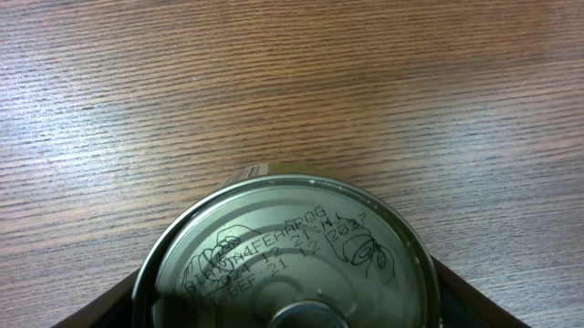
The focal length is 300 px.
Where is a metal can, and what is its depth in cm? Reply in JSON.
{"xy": [290, 253], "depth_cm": 7.1}
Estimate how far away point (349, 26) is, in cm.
14.2
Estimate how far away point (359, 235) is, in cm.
7.2
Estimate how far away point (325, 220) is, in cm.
7.2
